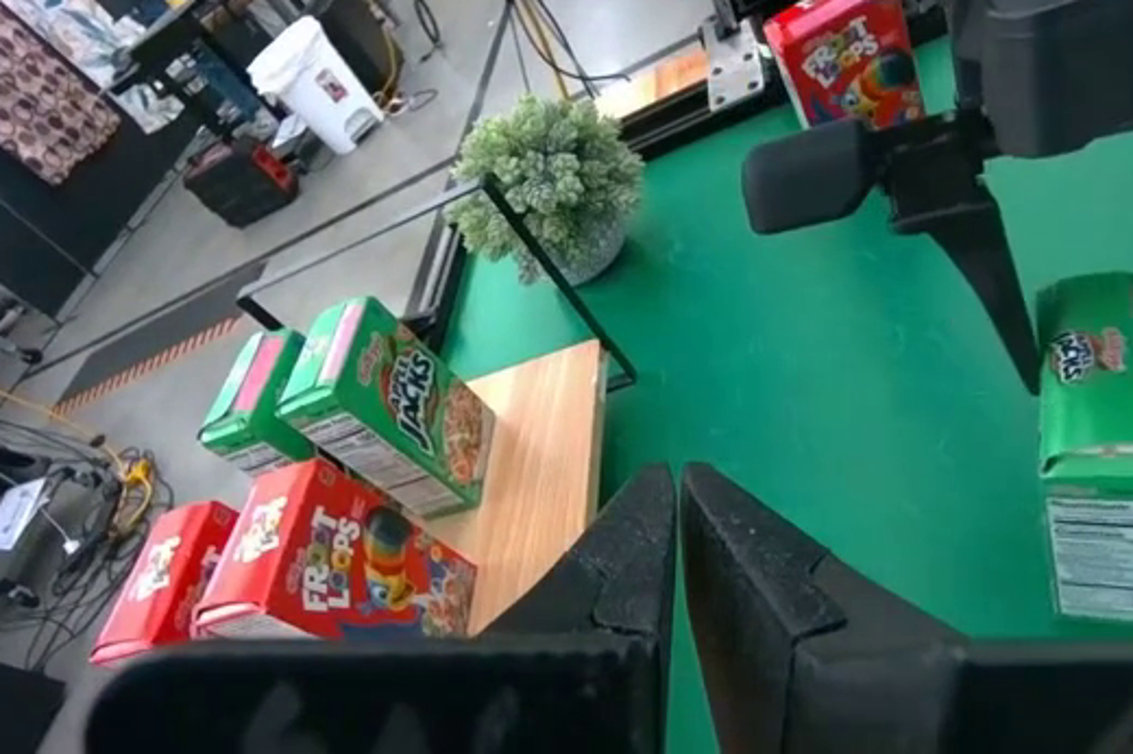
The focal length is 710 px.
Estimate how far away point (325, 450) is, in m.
0.377
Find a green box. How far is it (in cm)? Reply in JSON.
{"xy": [1125, 473], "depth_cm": 19.1}
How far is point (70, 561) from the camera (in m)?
2.454
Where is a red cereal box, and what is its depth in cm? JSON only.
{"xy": [149, 622], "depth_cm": 30.0}
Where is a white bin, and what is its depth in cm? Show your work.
Location: (297, 70)
Edge pixels: (295, 112), (345, 63)
Size in pixels = sqrt((345 - 295)**2 + (112 - 63)**2) = 70 px
Physical size ~ 35.0 cm
Depth = focal length * physical size / size in pixels = 710 * 35.0 / 70 = 355.0 cm
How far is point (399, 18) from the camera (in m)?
4.504
